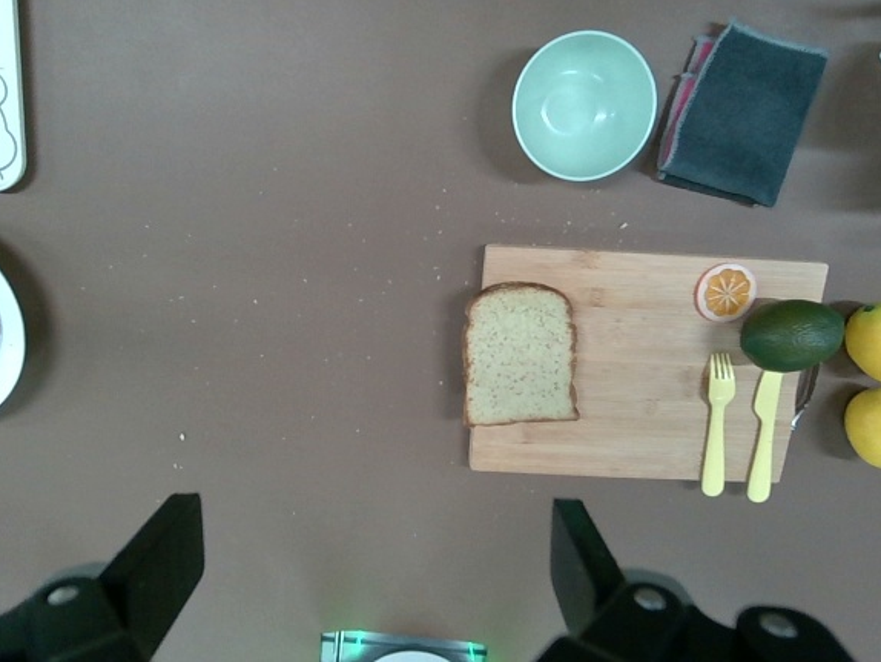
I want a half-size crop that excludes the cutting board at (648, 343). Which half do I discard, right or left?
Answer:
right
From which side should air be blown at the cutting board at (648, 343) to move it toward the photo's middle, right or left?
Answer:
right
